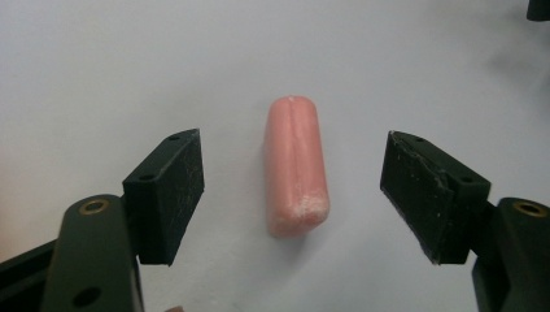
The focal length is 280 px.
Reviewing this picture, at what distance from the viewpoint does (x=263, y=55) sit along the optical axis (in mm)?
249

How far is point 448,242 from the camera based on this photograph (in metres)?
0.077

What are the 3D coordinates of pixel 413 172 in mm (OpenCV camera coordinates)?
(44, 5, 89)

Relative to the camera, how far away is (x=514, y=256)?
0.187 ft

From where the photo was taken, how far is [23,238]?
0.168 m

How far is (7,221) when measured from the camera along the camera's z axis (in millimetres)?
171

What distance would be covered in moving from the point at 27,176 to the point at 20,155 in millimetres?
18

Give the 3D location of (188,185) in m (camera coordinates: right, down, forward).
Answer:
(-0.029, 0.010, 0.095)

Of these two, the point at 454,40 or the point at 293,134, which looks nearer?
the point at 293,134

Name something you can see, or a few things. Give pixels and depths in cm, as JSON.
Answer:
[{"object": "pink block", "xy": [295, 164], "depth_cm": 15.0}]

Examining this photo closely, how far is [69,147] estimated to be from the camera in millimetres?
195

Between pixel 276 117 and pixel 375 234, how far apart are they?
0.342ft

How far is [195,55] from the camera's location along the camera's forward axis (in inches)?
9.51

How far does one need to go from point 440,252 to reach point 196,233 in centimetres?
14.1

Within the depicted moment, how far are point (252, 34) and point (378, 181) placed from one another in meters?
0.170

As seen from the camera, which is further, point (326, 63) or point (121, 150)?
point (326, 63)

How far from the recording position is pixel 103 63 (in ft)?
0.750

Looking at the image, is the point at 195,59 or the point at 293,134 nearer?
the point at 293,134
